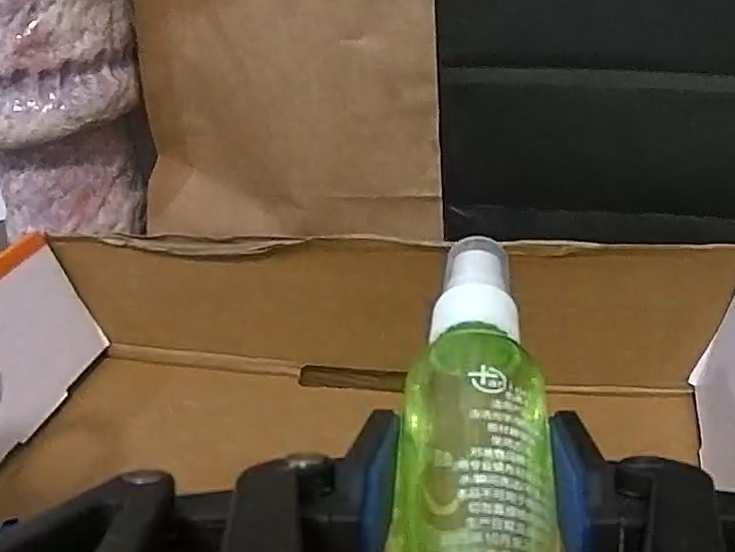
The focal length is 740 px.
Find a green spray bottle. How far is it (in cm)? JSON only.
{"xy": [475, 547], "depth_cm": 10.6}
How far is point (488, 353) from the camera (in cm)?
14.6
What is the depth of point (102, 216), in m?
0.448
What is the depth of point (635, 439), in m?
0.287
